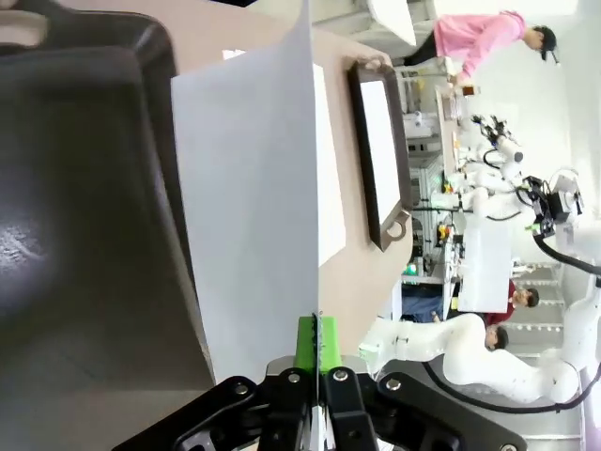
Input: Depth estimate for the spot at (522, 137), please. Round it. Write numbers in words.
Output: four hundred thirty-four centimetres
Input: What's the extra depth of the spot at (521, 316) beyond the spot at (75, 391)? Round it. Write numbers in words.
Output: three hundred eighty-eight centimetres
Input: Checking: how far is the spot at (544, 264) from my camera right now? Round it. Write numbers in words.
Output: four hundred eighty-seven centimetres
Input: distance from camera to the spot at (414, 251)? Round it. Write numbers in words.
Output: two hundred forty centimetres
Input: closer one? the spot at (315, 358) / the spot at (478, 303)
Output: the spot at (315, 358)
